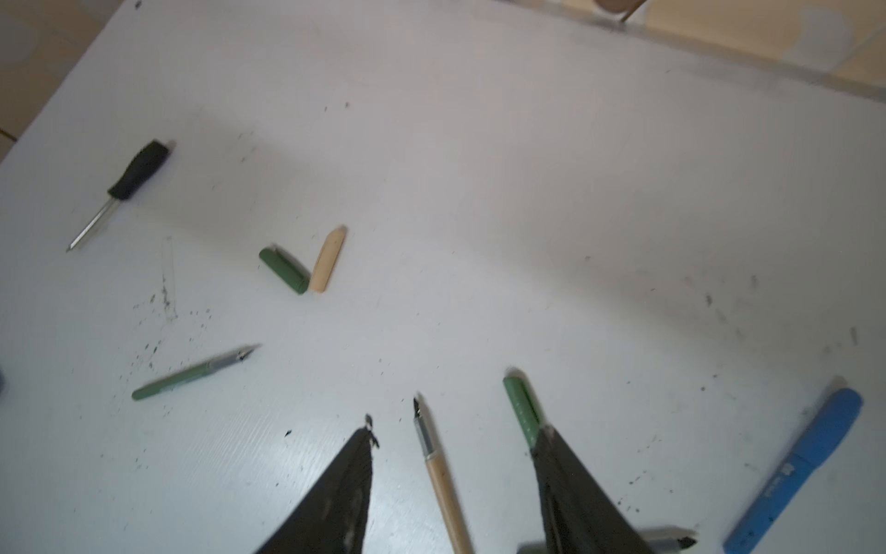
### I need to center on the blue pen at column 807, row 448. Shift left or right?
Right!

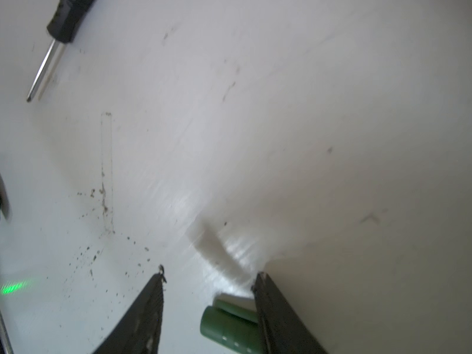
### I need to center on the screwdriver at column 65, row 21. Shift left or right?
Left!

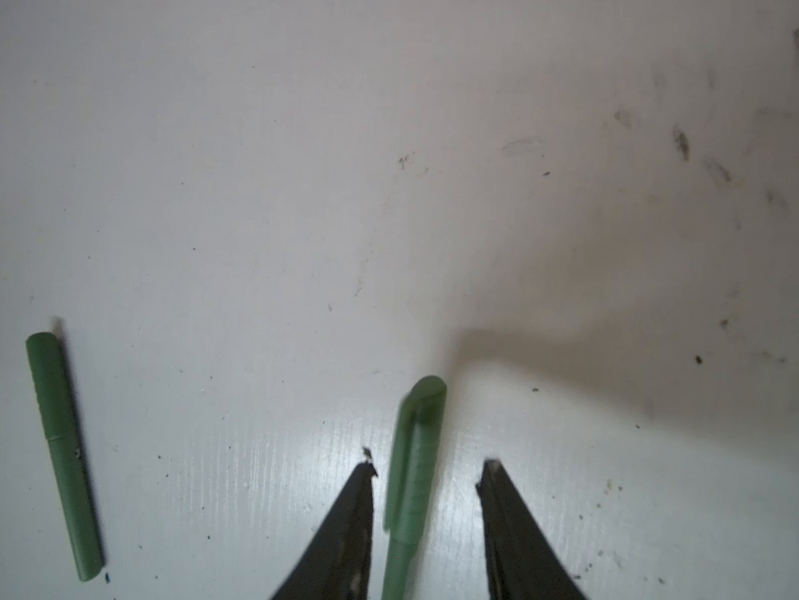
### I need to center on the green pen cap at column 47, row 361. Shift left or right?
Left!

